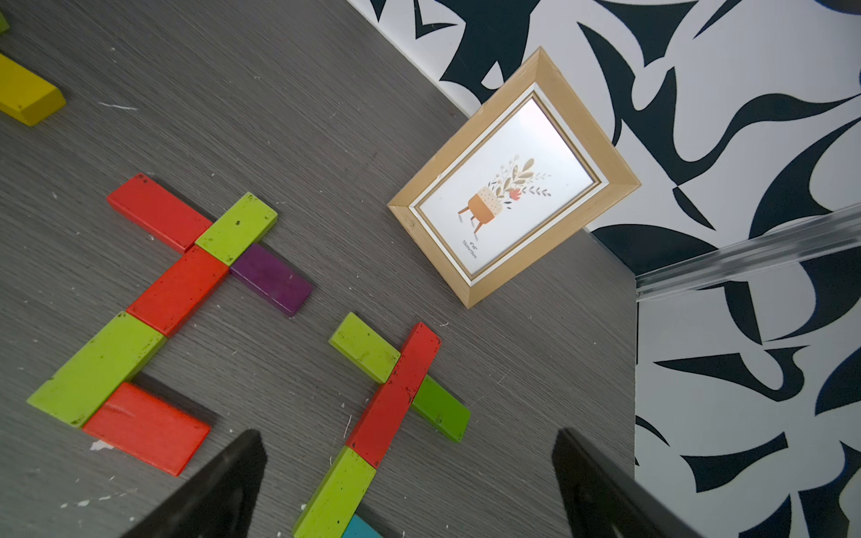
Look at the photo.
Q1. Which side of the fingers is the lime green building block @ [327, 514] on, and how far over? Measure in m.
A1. left 0.062 metres

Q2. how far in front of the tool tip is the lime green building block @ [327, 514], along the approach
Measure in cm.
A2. 5.6 centimetres

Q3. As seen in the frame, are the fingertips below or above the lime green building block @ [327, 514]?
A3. above

